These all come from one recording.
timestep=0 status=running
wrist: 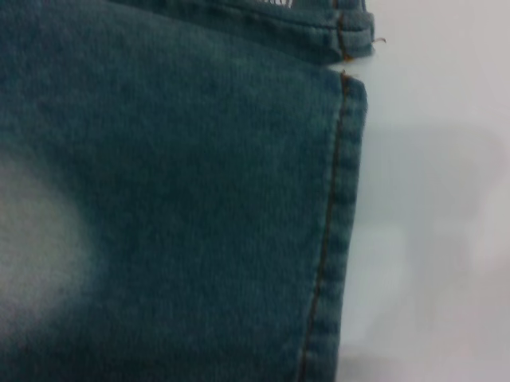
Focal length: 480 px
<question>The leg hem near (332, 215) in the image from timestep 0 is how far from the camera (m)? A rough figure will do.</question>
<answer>about 0.24 meters</answer>
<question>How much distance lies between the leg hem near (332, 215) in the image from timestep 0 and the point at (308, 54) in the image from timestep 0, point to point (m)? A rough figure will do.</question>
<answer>about 0.09 meters</answer>
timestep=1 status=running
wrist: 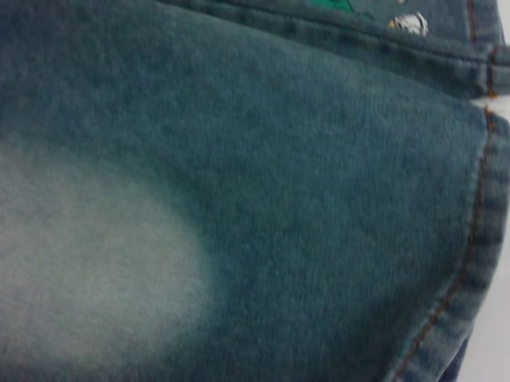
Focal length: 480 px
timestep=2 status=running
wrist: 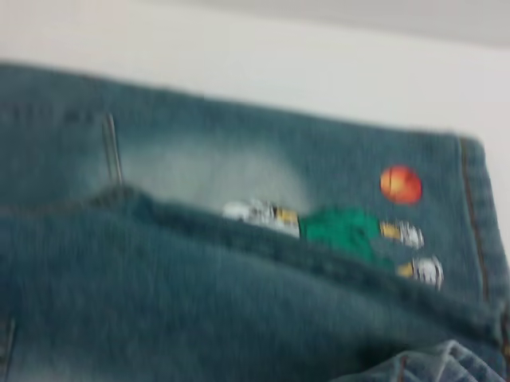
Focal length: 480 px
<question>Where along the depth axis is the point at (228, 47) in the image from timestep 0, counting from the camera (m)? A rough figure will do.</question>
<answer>about 0.25 meters</answer>
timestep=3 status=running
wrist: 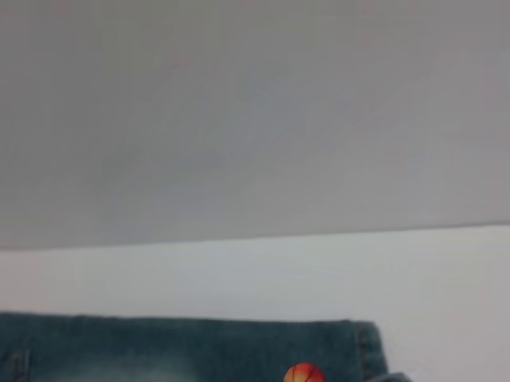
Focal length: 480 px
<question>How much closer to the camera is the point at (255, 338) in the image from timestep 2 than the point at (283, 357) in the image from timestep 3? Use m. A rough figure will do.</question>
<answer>0.09 meters</answer>
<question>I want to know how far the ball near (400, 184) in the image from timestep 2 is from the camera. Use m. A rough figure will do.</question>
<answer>about 0.33 meters</answer>
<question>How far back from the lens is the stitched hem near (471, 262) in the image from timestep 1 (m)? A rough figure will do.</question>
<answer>about 0.22 meters</answer>
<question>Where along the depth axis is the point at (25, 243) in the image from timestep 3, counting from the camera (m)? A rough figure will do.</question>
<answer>about 0.49 meters</answer>
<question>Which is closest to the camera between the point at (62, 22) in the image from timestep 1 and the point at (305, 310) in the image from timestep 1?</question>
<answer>the point at (305, 310) in the image from timestep 1</answer>
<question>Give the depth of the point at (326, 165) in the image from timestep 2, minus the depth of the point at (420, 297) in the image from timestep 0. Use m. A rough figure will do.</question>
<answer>0.10 meters</answer>
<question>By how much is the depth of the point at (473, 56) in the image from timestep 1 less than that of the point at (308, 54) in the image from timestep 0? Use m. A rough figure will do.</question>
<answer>0.04 meters</answer>
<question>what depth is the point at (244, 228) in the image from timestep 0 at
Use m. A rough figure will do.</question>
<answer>about 0.24 meters</answer>
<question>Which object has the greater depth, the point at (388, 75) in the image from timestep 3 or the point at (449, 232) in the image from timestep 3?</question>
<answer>the point at (449, 232) in the image from timestep 3</answer>
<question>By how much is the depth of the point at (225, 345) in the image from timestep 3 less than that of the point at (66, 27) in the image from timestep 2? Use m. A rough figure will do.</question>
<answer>0.06 meters</answer>
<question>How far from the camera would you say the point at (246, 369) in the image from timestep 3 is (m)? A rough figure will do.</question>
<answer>about 0.34 meters</answer>
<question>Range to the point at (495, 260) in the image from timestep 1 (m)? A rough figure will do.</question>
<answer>about 0.22 meters</answer>
